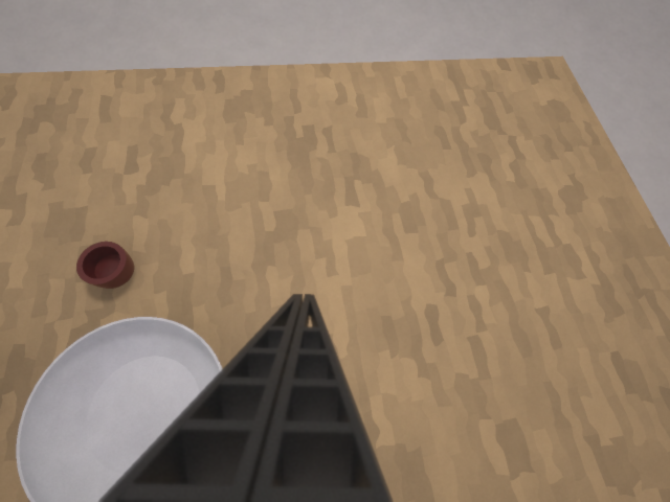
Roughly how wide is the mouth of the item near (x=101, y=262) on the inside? 2.4 cm
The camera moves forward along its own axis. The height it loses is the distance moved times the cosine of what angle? 23 deg
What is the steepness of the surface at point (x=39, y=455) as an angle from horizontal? 58 deg
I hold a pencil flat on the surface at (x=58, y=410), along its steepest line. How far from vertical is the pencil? 47 deg
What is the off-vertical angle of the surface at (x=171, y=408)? 90 deg
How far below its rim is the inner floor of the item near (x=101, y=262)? 1.3 cm
